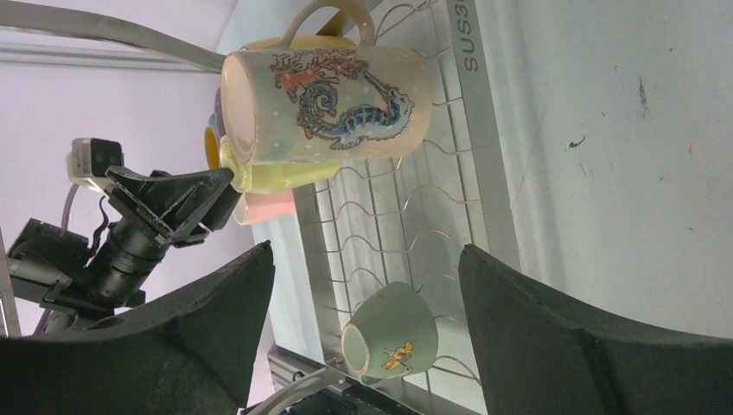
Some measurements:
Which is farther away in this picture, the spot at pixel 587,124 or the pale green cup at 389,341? The pale green cup at 389,341.
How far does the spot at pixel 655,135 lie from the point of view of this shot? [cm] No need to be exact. 22 centimetres.
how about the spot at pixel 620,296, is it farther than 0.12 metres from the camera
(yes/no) Yes.
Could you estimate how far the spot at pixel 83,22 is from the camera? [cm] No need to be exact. 29 centimetres.
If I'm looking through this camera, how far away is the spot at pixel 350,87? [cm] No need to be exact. 25 centimetres.
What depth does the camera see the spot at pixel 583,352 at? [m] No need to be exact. 0.06 metres.
